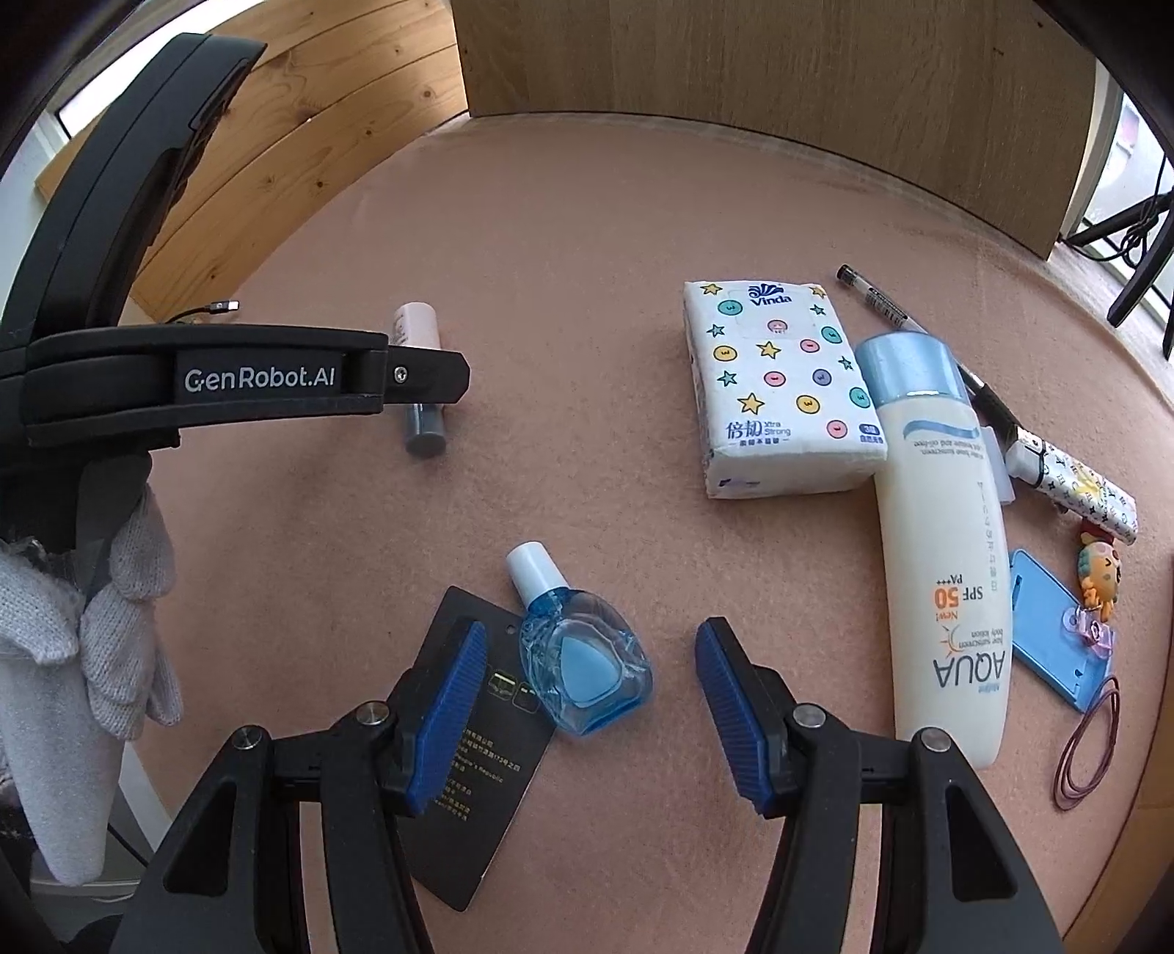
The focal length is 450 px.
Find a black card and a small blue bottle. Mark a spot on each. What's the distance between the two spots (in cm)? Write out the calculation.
Black card: pixel (450, 846), depth ≈ 10.7 cm
Small blue bottle: pixel (585, 664), depth ≈ 10.9 cm
Gap across the image ≈ 7.8 cm
Depth gap = 10.9 − 10.7 = 0.2 cm
Straight-line distance = √(gap across the image² + depth gap²) = √(7.8² + 0.2²) = 7.8 cm
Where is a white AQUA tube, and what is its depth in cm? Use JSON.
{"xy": [947, 577], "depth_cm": 9.2}
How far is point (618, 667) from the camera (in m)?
0.109
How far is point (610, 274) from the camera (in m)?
0.183
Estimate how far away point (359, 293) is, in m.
0.214
